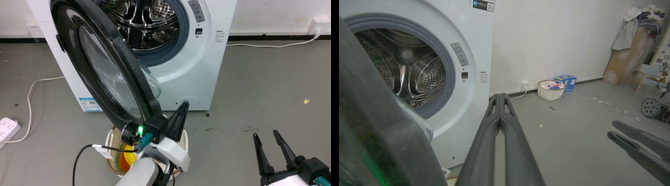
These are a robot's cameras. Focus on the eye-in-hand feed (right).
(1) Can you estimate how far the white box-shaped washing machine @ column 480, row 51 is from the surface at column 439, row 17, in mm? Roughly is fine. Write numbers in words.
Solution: one hundred forty-seven millimetres
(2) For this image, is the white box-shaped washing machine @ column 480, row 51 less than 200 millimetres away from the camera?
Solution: no
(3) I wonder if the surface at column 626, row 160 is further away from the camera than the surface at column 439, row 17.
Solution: yes
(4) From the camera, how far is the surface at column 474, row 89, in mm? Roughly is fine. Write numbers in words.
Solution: four hundred seventy-seven millimetres
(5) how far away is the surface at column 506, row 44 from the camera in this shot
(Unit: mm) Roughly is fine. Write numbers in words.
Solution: one thousand forty-seven millimetres
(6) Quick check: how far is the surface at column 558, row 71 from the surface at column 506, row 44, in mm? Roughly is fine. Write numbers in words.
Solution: eight hundred two millimetres
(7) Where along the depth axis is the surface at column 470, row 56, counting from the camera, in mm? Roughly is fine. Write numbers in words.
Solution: four hundred twenty-nine millimetres
